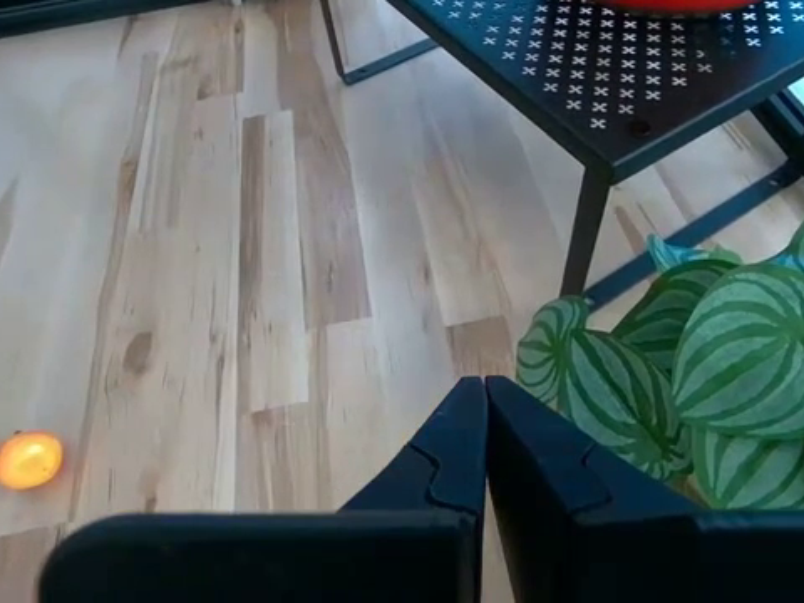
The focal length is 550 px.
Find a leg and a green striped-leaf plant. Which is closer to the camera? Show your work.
Leg: at (352, 76), depth ≈ 49.5 cm
Green striped-leaf plant: at (773, 359), depth ≈ 17.6 cm
Comparison: 17.6 < 49.5
Closer: green striped-leaf plant
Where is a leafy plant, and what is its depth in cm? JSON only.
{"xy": [717, 391], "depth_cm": 18.4}
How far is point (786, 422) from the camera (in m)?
0.173
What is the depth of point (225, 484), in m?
0.300
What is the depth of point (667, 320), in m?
0.230
